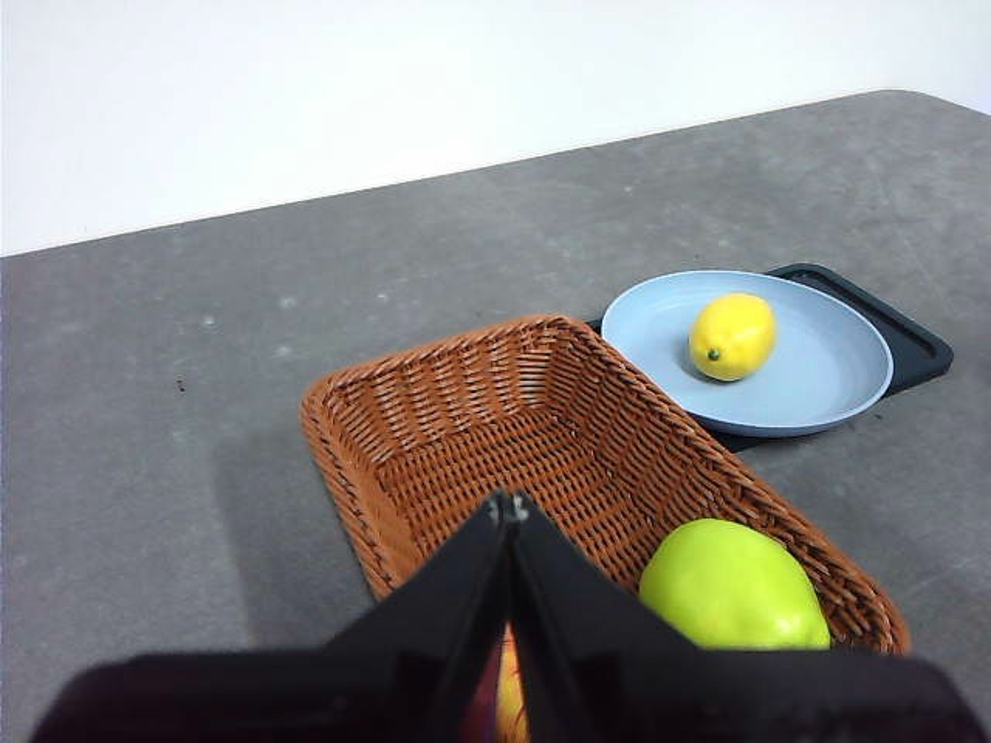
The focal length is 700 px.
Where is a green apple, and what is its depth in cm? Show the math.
Pixel: (720, 581)
Edge pixels: (641, 583), (810, 583)
Apparent size = 810 - 641 = 169 px
Physical size ≈ 7.0 cm
Distance = focal length * physical size / apparent size = 700 * 7.0 / 169 = 29.0 cm
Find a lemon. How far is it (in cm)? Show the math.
Pixel: (734, 332)
Edge pixels: (732, 294), (732, 380)
Apparent size = 380 - 294 = 86 px
Physical size ≈ 6.2 cm
Distance = focal length * physical size / apparent size = 700 * 6.2 / 86 = 50.5 cm
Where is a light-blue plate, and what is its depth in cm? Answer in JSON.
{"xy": [827, 370], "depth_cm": 51.7}
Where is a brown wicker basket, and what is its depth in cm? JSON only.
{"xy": [528, 403], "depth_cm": 48.0}
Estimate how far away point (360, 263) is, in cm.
65.6
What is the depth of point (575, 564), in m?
0.100
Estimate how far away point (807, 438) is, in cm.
47.1
